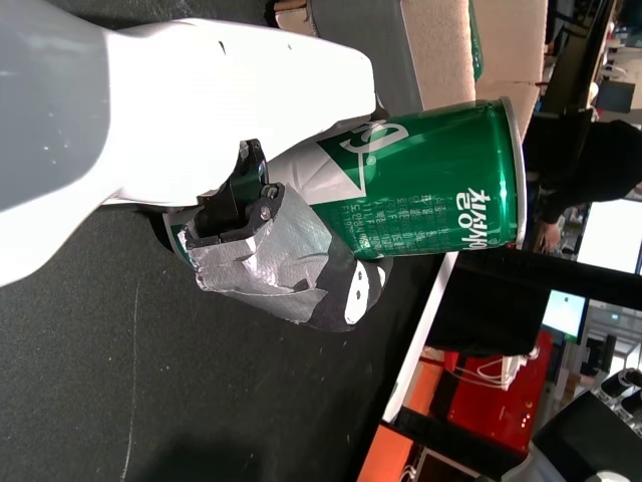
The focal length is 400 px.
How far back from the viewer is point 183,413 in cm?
22.1

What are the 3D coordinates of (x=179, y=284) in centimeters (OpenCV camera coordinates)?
(-7.6, 2.1, 20.1)

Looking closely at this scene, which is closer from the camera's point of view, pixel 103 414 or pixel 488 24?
pixel 103 414

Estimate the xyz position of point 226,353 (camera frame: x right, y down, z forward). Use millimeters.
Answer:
(-63, 67, 240)

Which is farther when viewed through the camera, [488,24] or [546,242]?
[546,242]

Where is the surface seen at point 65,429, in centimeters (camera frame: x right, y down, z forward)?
(-11.2, 7.9, 16.8)

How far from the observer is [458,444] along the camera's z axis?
0.518 meters

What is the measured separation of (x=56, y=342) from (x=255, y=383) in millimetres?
138

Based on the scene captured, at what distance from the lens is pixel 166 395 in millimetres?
209

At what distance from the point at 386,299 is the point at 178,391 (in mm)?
260

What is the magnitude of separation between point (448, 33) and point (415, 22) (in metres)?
0.016

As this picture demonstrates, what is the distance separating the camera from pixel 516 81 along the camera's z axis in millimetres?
373

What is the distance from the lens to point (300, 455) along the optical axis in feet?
1.114

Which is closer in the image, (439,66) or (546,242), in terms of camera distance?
(439,66)

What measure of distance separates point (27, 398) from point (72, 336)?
2.6 cm

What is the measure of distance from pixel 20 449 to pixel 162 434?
68mm

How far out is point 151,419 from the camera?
20.4cm

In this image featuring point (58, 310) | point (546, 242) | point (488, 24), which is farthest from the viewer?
point (546, 242)

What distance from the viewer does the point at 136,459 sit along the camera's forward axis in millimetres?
202

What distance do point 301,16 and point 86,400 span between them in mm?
207

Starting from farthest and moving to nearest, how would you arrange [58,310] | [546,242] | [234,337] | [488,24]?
[546,242] > [488,24] > [234,337] > [58,310]

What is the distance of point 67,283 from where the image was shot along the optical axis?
156 millimetres

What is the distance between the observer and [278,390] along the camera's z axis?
0.294 meters
